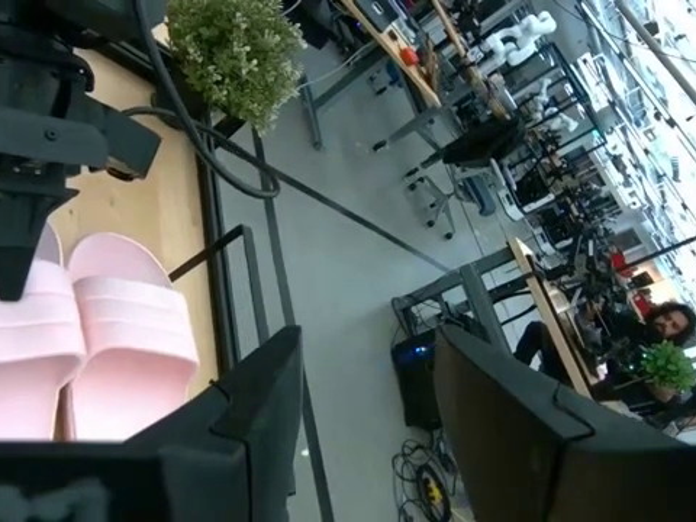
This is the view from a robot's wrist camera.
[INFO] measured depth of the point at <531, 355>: 3.3 metres
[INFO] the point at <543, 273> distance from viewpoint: 2.7 metres
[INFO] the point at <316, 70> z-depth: 3.5 metres
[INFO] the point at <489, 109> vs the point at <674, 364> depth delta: 1.6 metres
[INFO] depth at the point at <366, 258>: 3.1 metres
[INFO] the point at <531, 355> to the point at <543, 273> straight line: 0.9 metres
